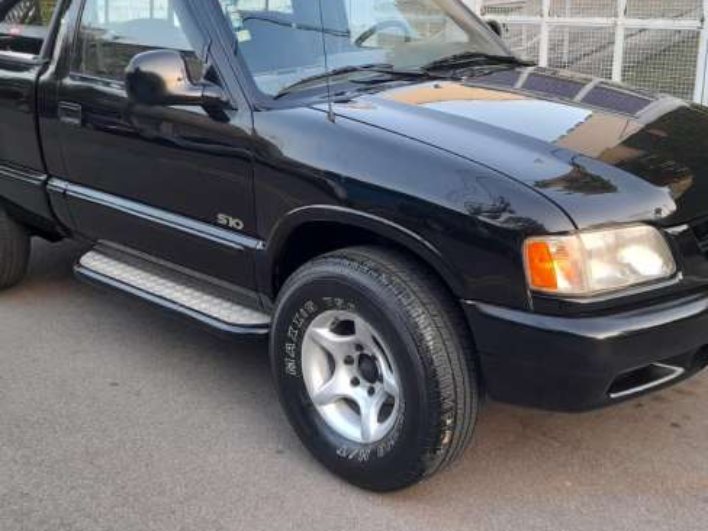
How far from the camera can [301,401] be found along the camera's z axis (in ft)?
11.1

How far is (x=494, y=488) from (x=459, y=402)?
521 millimetres

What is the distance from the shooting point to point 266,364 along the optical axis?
14.2 ft

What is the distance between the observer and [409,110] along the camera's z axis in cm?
328

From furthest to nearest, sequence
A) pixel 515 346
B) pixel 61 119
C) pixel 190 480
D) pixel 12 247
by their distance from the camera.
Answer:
1. pixel 12 247
2. pixel 61 119
3. pixel 190 480
4. pixel 515 346

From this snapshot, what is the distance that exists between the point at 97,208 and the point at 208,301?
80 centimetres

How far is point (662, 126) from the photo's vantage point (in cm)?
336

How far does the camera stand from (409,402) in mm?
2954

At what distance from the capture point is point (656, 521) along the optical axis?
3.03m

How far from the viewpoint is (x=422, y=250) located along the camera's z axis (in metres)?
2.92

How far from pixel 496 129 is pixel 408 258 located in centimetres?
55

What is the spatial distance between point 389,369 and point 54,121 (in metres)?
2.20

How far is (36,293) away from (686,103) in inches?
144

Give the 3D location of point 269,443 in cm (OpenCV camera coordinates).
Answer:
(-33, 70, 362)

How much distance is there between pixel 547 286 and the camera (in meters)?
2.72

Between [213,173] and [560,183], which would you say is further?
[213,173]

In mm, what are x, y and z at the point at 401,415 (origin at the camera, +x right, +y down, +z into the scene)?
(156, 495, 3027)

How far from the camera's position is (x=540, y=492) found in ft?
10.6

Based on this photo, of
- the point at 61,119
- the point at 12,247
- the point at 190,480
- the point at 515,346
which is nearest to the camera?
the point at 515,346

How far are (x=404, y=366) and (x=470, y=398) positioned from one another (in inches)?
9.5

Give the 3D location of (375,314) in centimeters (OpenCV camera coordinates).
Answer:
(7, 16, 297)

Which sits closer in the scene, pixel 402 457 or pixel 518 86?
pixel 402 457

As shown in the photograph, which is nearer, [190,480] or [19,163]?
[190,480]
